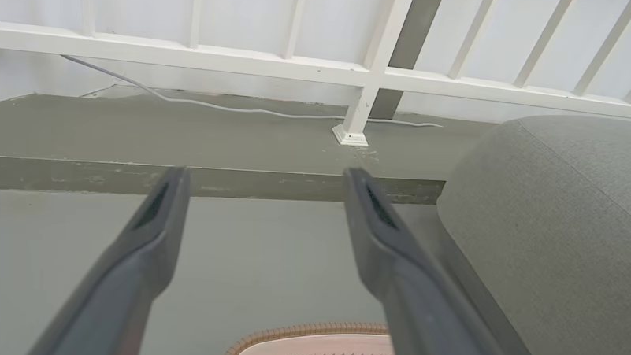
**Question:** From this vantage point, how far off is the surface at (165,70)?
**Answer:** ~36.7 in

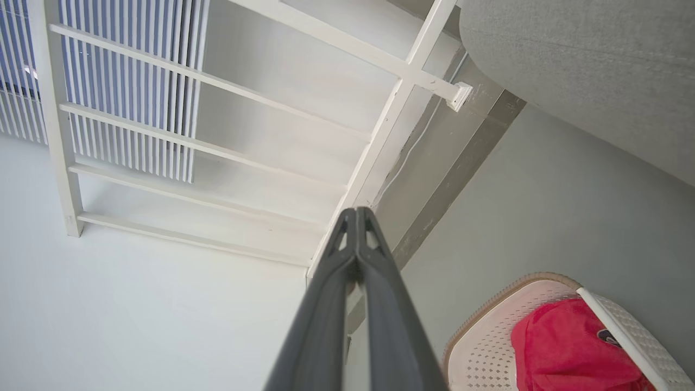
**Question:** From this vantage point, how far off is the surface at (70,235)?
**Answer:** ~34.2 in

